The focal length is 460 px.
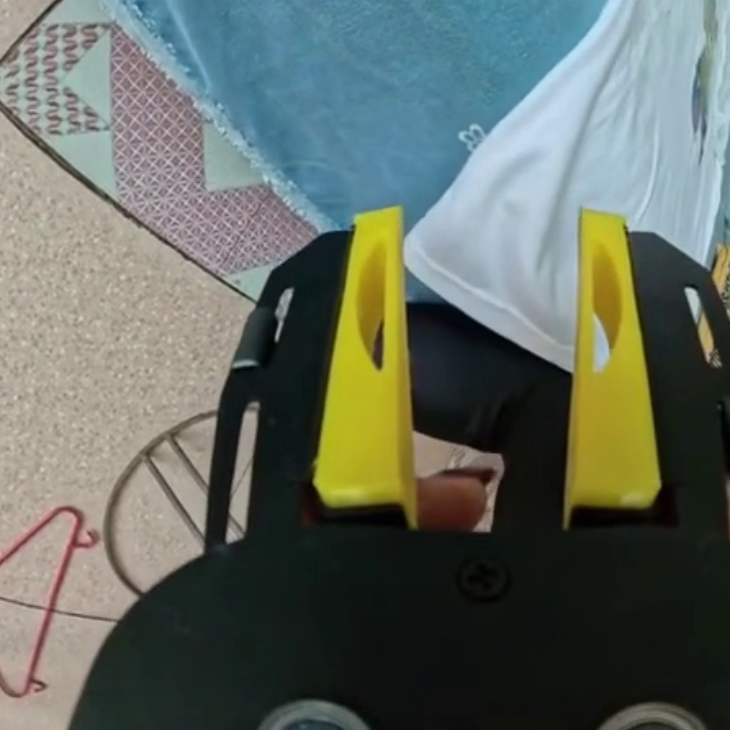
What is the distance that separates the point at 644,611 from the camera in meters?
0.05

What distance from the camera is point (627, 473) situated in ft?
0.21

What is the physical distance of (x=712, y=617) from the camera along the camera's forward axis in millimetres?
44

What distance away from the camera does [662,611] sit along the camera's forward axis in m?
0.05

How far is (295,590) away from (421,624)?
0.64 inches

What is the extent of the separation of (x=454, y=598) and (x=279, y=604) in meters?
0.02

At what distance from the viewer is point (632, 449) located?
0.07m

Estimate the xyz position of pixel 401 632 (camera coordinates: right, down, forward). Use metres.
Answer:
(0.003, 0.033, 0.053)

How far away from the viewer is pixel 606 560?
52 millimetres

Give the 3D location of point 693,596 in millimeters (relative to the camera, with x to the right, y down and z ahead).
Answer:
(38, 33, 46)

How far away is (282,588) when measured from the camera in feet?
0.19

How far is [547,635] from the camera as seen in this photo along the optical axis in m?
0.05

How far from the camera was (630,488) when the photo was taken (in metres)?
0.06

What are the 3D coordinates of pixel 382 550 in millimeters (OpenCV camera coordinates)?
(1, 24, 60)
